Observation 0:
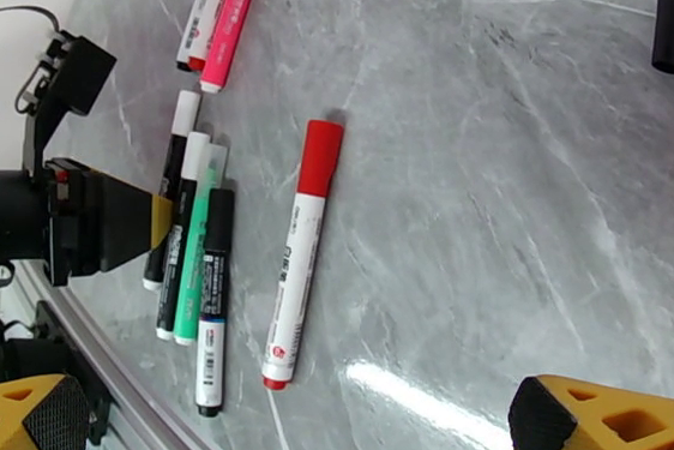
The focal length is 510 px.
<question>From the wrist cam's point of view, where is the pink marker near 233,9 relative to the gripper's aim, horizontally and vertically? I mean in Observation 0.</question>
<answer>left 4.4 cm; up 2.3 cm</answer>
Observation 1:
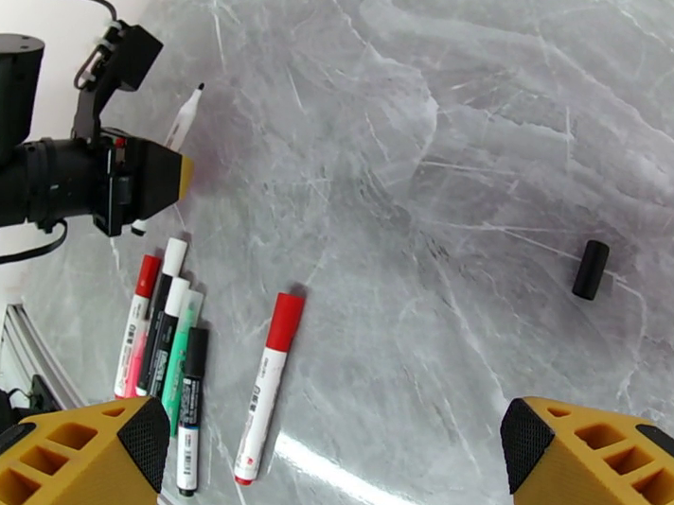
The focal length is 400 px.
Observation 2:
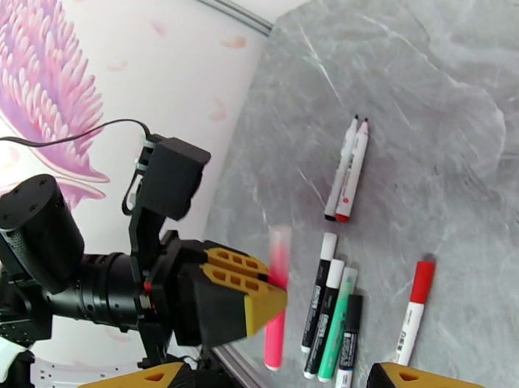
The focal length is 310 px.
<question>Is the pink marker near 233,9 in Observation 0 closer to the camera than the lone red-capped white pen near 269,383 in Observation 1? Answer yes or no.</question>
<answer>no</answer>
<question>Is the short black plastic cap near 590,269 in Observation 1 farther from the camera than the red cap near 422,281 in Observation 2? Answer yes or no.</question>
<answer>no</answer>
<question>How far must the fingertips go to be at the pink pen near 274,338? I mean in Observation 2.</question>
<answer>14.8 cm</answer>
